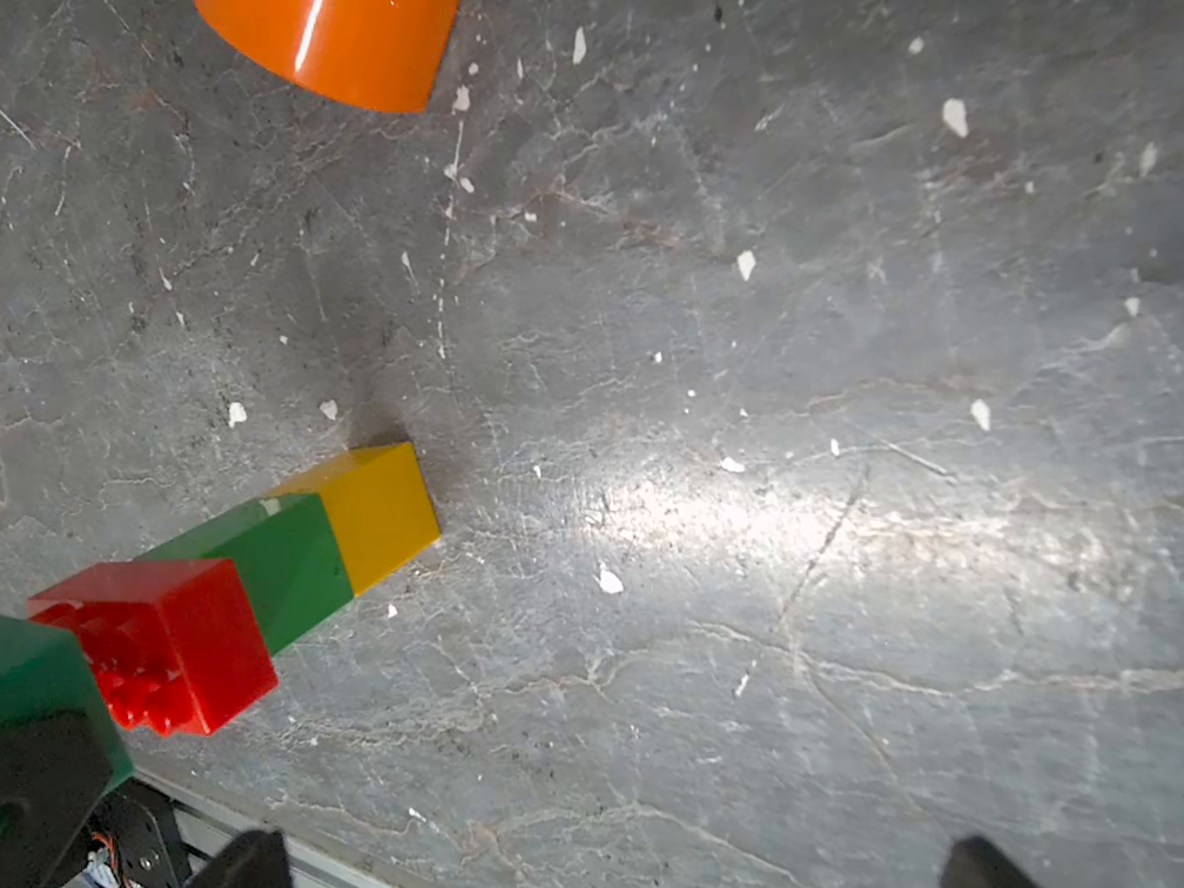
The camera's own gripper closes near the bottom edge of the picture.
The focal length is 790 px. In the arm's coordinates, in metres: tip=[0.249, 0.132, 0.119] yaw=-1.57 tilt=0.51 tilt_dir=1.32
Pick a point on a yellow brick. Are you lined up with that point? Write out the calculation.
Yellow brick: pixel (371, 491)
Where the gripper would land: (856, 502)
Gap right in the picture ≈ -0.138 m
Gap up in the picture ≈ -0.019 m
Picture right, in the arm's axes = (cos(yaw), sin(yaw)) = (cos(-1.57), sin(-1.57)) = (0.001, -1.000)
Picture up, in the arm's axes = (-sin(yaw), cos(yaw)) = (1.000, 0.001)
Move = gap right × picture right + gap up × picture up = -0.138 × (0.001, -1.000) + (-0.019) × (1.000, 0.001) = (-0.019, 0.138) m
Goal = tip + move = (0.249, 0.132) + (-0.019, 0.138) = (0.230, 0.270) m
Length of the move = √((-0.019)² + 0.138²) = 0.139 m
Lined up (within 0.02 m)? 0.139 ≥ 0.02, so no
